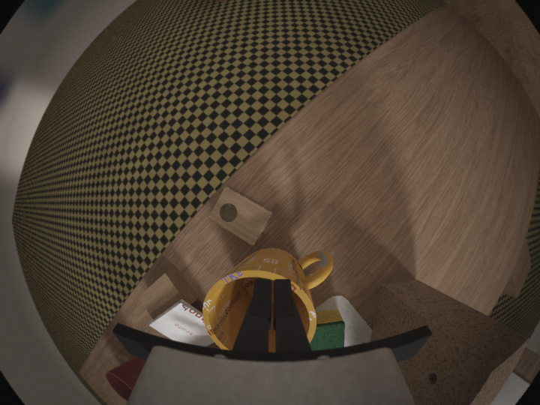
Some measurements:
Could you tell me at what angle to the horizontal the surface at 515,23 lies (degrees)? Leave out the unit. 90
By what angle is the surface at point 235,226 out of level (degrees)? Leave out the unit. 0
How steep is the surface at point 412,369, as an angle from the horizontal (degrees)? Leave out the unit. 90
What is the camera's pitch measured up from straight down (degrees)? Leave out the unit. 7
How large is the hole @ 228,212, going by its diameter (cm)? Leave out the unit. 2
